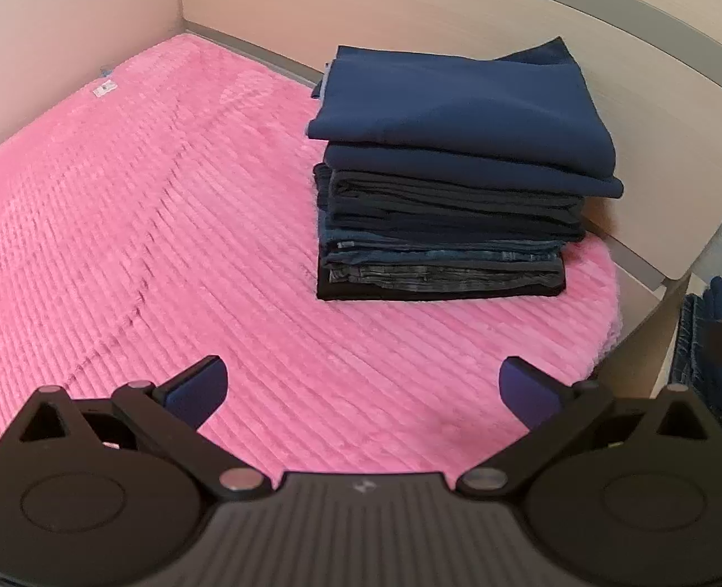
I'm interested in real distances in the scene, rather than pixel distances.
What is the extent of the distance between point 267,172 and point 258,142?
7.0cm

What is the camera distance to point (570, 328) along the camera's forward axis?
415 millimetres

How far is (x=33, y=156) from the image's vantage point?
0.572m

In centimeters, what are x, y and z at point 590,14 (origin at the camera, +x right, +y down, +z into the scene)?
(22.5, -27.2, 30.2)

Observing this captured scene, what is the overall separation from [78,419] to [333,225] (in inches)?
12.39

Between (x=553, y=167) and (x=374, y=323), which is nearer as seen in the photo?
(x=553, y=167)

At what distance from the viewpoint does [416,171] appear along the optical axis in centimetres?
32.6

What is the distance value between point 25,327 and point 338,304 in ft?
1.339

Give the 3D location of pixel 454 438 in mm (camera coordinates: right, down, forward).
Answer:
(87, 137, 374)

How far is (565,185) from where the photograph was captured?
332 mm

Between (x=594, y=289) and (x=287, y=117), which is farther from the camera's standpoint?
(x=287, y=117)

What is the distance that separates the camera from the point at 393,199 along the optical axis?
0.355 m

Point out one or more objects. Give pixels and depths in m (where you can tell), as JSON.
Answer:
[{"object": "pink ribbed bedspread", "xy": [121, 239], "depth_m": 0.472}, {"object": "wall", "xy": [38, 15]}]

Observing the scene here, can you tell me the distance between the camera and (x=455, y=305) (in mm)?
433

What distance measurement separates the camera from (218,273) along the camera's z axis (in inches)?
17.71

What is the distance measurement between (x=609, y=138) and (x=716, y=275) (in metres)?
0.268

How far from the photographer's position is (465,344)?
414 millimetres

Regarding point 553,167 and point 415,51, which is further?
point 415,51
